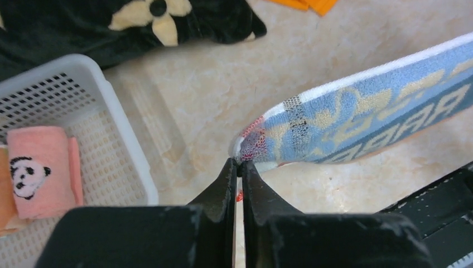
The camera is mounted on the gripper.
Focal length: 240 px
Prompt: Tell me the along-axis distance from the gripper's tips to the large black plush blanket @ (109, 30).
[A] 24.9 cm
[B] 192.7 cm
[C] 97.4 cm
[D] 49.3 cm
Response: [A]

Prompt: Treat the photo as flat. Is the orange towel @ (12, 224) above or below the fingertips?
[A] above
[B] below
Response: [B]

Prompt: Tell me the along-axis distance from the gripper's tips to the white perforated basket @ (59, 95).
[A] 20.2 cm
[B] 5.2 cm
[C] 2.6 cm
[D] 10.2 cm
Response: [A]

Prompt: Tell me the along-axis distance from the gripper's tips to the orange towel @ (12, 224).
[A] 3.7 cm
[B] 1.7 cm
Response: [A]

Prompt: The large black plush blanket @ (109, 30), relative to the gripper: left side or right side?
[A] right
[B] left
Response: [B]

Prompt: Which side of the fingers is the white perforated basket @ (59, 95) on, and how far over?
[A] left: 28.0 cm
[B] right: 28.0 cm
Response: [A]

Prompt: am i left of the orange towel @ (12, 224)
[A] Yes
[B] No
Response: [B]

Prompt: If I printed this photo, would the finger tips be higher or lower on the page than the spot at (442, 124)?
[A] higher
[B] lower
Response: [B]

